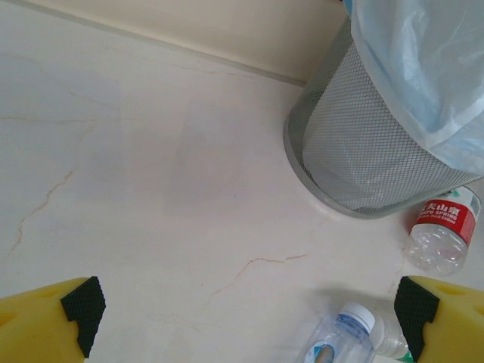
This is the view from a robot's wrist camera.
**Question:** Listing the bottle at [441, 234] and the ridged white cap at [355, 310] by position from left to right, someone accidentally reversed the order. Which ended up first, the bottle at [441, 234] or the ridged white cap at [355, 310]?
**Answer:** the bottle

**Question:** Poking the ridged white cap at [355, 310] so it moves toward the image's vertical centre line: left or right side?
**Answer:** right

**Question:** If the gripper moved sideways into the bottle at [441, 234], which side of the gripper, left or right, would lead into the contact, as the camera sees it?
**Answer:** right

**Question:** Suppose the photo is turned upside down. Does the ridged white cap at [355, 310] end up nearer the bottom than the bottle at [441, 234]?
**Answer:** no

